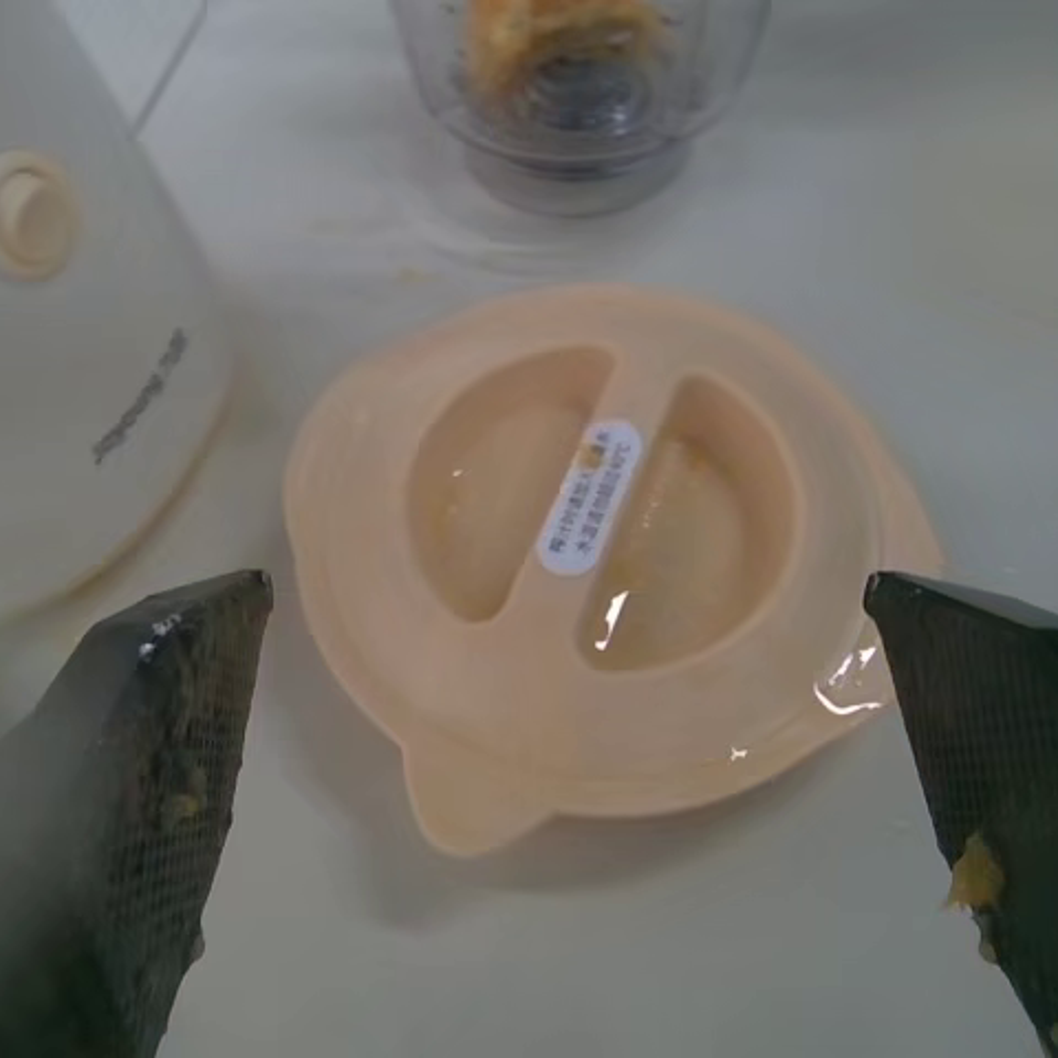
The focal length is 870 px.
Ignore everything else; how wide is the flat round cream plastic lid? Roughly is fine. Tell me briefly. It measures about 13 cm.
How far away from the viewer does the flat round cream plastic lid sit? Roughly is fine. Tell me briefly. Depth: 17 cm.
